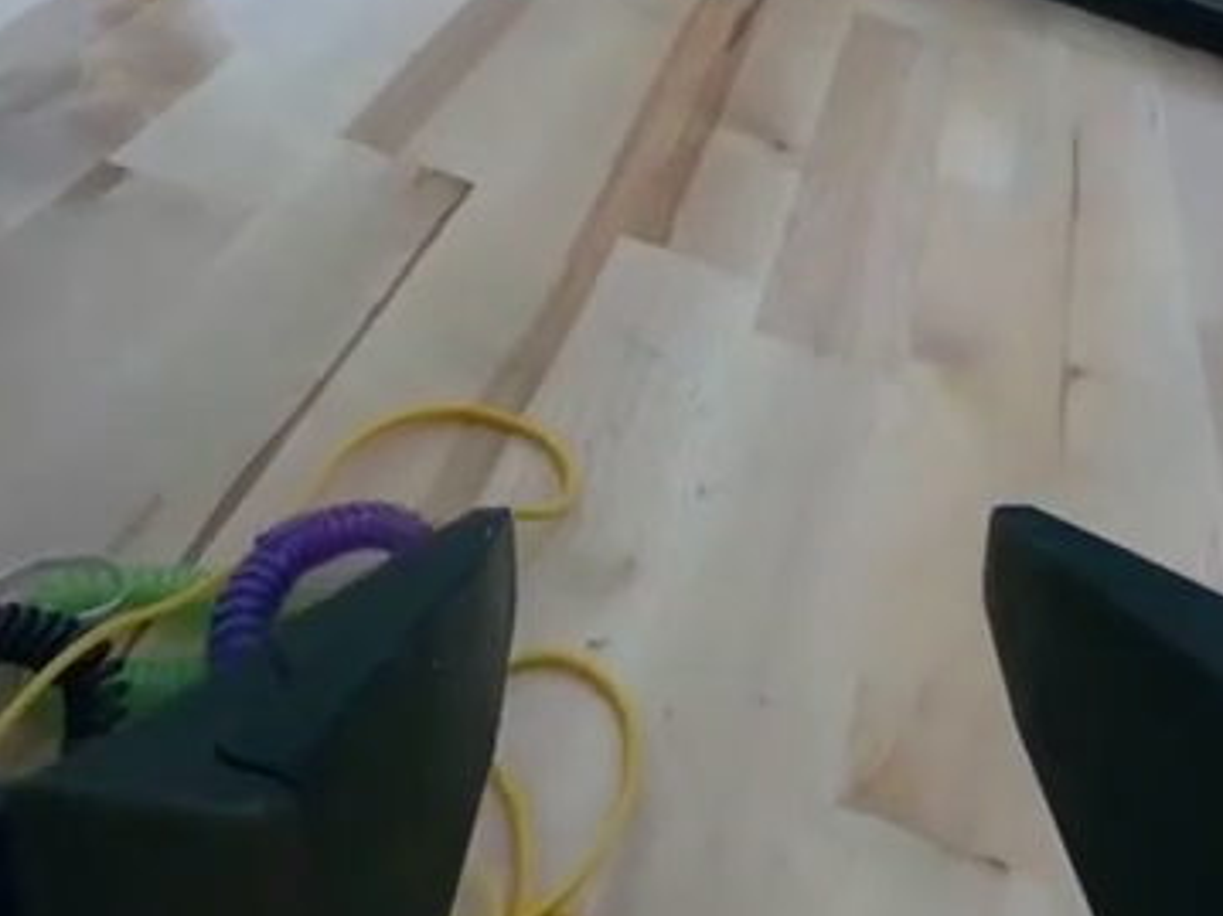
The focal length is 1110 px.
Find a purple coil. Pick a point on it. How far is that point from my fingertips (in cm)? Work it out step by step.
Where the fingertips would meet: at (762, 548), depth ≈ 11.0 cm
Purple coil: at (304, 543), depth ≈ 20.1 cm
Forward = object depth - fingertip depth = 20.1 - 11.0 = 9.1 cm
Right of the fingertips ≈ -7.5 cm
Down from the fingertips ≈ 1.5 cm
Total distance = √(forward² + right² + down²) = √(9.1² + (-7.5)² + 1.5²) = 11.9 cm
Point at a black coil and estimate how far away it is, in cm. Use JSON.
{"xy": [18, 635], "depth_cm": 17.7}
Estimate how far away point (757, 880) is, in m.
0.19
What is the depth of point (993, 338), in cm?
31.8
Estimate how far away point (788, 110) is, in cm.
38.4
